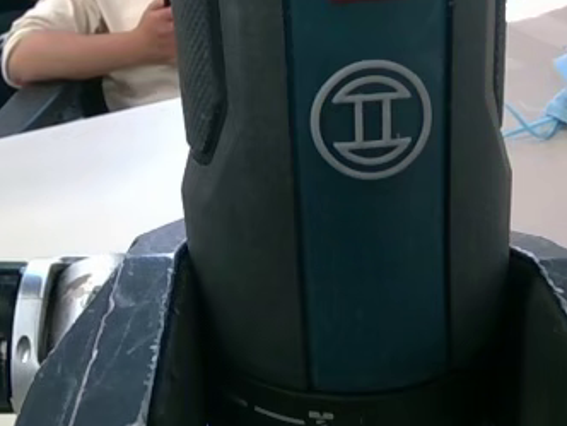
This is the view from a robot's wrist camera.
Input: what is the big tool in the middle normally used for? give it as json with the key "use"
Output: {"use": "driving screws"}
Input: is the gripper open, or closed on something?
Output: closed on something
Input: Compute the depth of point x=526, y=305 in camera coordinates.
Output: 3 inches
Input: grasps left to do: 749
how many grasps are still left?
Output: there are 749 grasps left to do.
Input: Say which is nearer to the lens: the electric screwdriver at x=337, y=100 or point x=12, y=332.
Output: the electric screwdriver at x=337, y=100
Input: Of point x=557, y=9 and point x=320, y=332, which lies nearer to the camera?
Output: point x=320, y=332
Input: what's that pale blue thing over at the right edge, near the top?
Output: it looks like a crumpled light blue face mask with a thin strap.
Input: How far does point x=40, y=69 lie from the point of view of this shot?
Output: 40 inches
